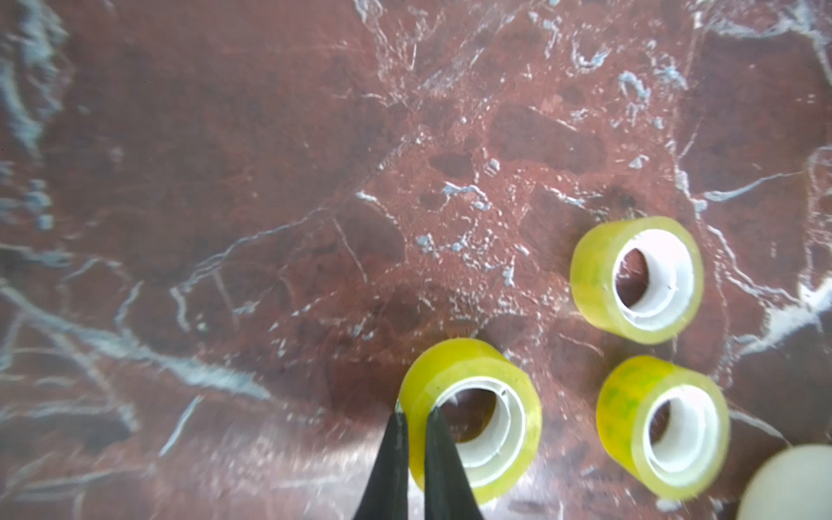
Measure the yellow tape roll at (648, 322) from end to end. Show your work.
Real size ≈ 4.4 cm
Endpoints: (629, 220), (646, 343)
Size in pixels = √((646 - 629)² + (343 - 220)²) = 124 px
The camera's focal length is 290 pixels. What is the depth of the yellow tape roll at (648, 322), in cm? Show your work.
Depth = focal length × real size / size in pixels = 290 × 4.4 / 124 = 10.3 cm
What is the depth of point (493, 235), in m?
0.118
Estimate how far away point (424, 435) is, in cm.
8.8
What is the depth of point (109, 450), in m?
0.098
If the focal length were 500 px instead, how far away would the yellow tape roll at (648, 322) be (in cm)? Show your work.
Depth = focal length × real size / size in pixels = 500 × 4.4 / 124 = 17.7 cm
